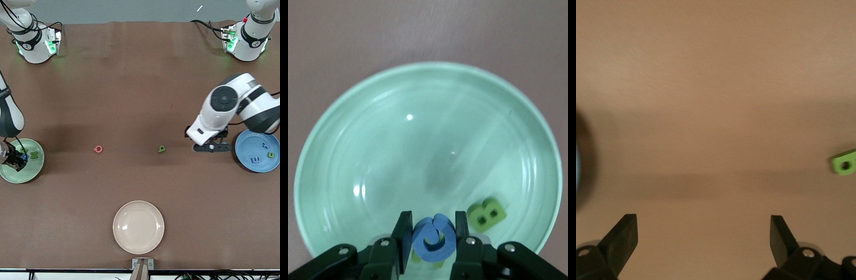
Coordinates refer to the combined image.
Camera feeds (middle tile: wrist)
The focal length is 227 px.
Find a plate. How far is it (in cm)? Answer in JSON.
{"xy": [406, 151], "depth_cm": 18.1}
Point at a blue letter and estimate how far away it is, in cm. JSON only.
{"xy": [433, 238], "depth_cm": 14.3}
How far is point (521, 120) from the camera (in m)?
0.174
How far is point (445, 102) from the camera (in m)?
0.175
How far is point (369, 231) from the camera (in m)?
0.189
